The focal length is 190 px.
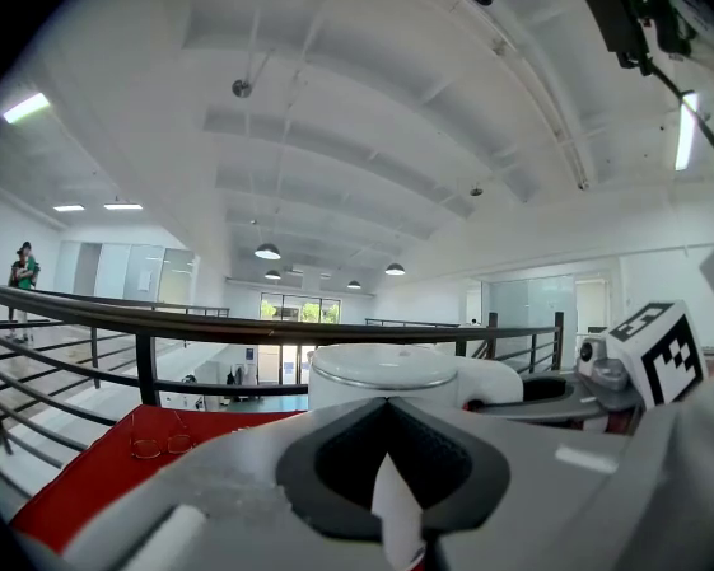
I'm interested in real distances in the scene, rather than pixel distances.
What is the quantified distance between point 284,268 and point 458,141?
20.933 feet

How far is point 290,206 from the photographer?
4714 millimetres

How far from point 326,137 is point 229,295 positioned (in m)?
6.06

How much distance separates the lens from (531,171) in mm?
2305

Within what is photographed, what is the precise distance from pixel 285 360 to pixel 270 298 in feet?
9.05

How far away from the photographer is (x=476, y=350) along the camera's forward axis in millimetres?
3447

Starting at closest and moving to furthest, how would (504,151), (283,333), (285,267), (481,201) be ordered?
1. (283,333)
2. (504,151)
3. (481,201)
4. (285,267)

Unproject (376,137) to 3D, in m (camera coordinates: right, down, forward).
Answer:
(0.245, -2.349, 2.671)

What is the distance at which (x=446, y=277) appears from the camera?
4.91 metres

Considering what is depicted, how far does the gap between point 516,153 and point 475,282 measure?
14.462ft

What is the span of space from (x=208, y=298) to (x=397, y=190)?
5.92 metres

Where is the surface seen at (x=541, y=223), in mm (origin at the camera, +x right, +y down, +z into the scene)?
(3452, -1280, 2650)

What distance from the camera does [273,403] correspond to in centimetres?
662.6

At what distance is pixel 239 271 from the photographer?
6495mm

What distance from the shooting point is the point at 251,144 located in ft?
9.30

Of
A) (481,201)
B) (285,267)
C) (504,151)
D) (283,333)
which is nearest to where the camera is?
(283,333)

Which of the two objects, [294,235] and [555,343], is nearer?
[555,343]

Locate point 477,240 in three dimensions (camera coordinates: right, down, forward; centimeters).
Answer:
(281.4, -110.0, 398.6)

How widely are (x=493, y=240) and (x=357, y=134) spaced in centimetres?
345.7

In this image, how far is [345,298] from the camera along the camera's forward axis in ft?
25.45

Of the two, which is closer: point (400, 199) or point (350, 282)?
point (400, 199)

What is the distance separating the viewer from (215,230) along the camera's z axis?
4515mm
